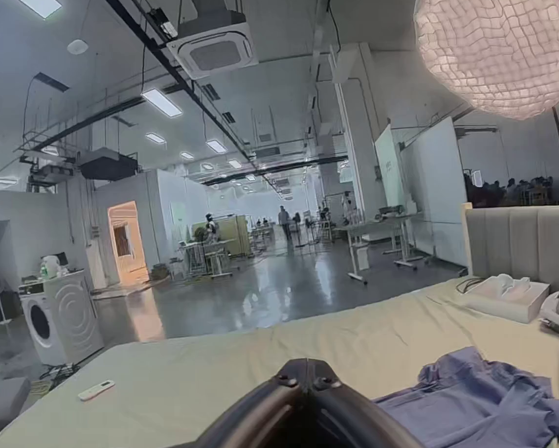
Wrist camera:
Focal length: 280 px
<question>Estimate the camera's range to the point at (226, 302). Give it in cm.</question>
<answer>roughly 376 cm</answer>
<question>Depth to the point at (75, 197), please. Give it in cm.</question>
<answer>roughly 629 cm</answer>
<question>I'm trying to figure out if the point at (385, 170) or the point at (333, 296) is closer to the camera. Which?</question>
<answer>the point at (333, 296)</answer>
